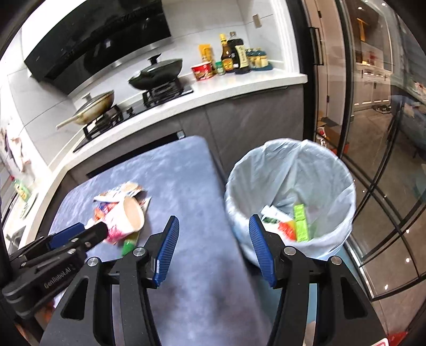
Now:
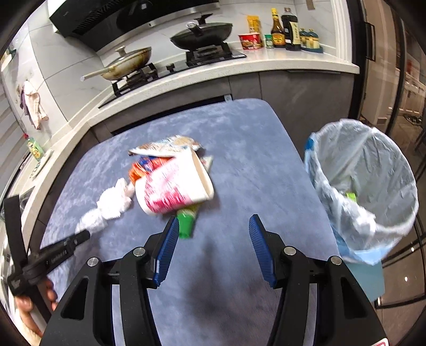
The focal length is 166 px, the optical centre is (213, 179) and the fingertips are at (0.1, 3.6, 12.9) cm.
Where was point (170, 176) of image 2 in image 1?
[113, 217]
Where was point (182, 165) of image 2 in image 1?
[118, 209]
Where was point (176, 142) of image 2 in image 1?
[124, 189]
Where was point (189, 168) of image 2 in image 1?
[122, 212]
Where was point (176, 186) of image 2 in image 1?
[115, 225]
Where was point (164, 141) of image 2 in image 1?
[117, 188]
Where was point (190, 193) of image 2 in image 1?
[123, 229]
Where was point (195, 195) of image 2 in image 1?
[126, 230]
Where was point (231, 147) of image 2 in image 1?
[165, 187]
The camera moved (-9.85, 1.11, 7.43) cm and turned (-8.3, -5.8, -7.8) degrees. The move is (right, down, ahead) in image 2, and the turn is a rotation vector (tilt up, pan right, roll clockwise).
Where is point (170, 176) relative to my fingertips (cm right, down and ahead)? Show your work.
Match in image 1: (113, 217)
Lens distortion: too large to triangulate
Estimated depth ≈ 17.6 cm
Right of the camera ≈ -4.8 cm
Down from the camera ≈ -0.3 cm
Offset = (right, down, depth) - fingertips = (-4.8, -0.3, 17.6) - (0.1, 3.6, 12.9) = (-4.9, -3.9, 4.7) cm
Between the fingers? no
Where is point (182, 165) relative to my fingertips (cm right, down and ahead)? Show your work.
Match in image 1: (118, 209)
Lens distortion: too large to triangulate
Estimated depth ≈ 17.2 cm
Right of the camera = (x - centre x) × depth / focal length = (182 - 213) × 17.2 / 166 = -3.2 cm
Down from the camera = (y - centre y) × depth / focal length = (165 - 179) × 17.2 / 166 = -1.5 cm
Offset = (right, down, depth) - fingertips = (-3.2, -1.5, 17.2) - (0.1, 3.6, 12.9) = (-3.3, -5.1, 4.3) cm
Between the fingers? no
